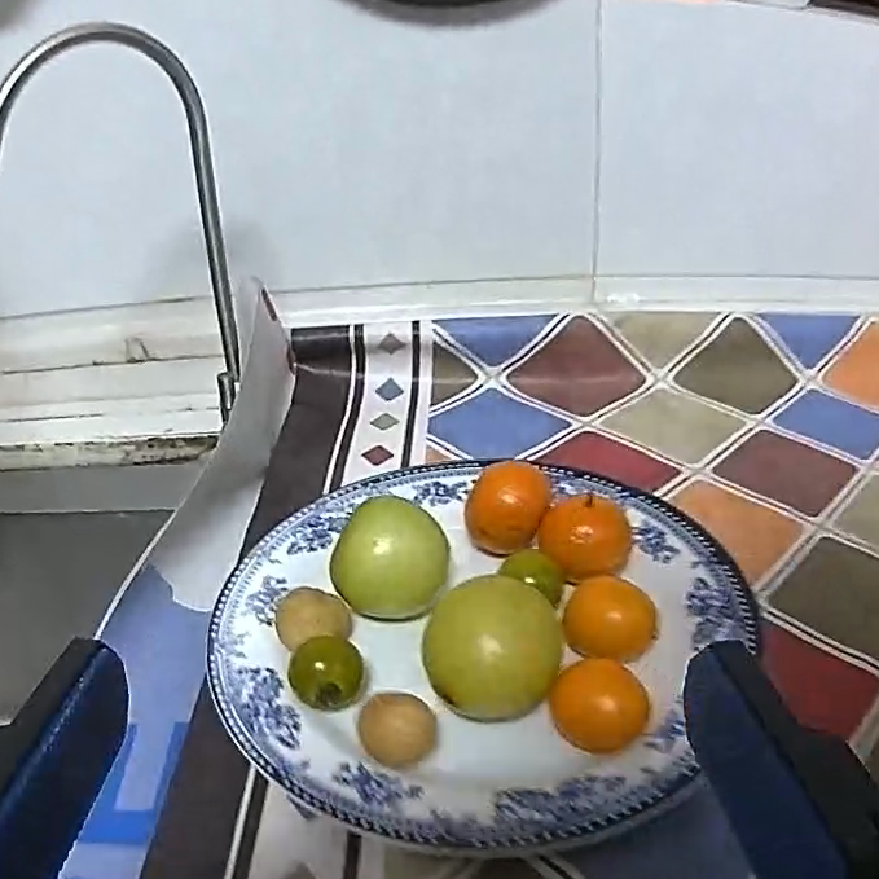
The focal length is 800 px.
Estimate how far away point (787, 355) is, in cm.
49.2
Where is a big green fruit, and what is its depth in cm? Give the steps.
Position in the image: (489, 644)
Endpoints: (459, 713), (524, 583)
Span in the image = √((524 − 459)² + (713 − 583)²) = 145 px
Actual span ≈ 5.0 cm
Depth = focal length × actual span ÷ span in the image = 800 × 5.0 ÷ 145 = 27.6 cm
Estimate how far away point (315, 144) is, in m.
0.463
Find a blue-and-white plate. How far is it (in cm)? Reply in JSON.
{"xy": [518, 785], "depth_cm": 24.3}
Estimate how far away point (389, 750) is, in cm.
25.1
